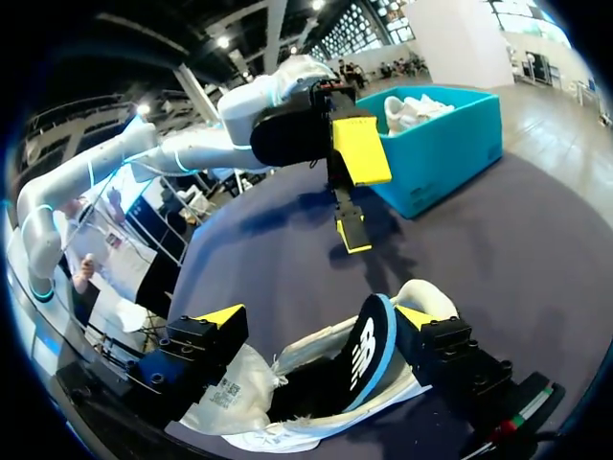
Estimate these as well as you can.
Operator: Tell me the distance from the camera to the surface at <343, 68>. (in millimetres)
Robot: Approximately 4779 millimetres.
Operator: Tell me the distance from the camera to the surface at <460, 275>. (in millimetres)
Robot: Approximately 199 millimetres.
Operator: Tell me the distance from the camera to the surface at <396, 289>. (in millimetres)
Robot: Approximately 233 millimetres.
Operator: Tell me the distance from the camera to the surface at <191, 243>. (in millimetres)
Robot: Approximately 718 millimetres.
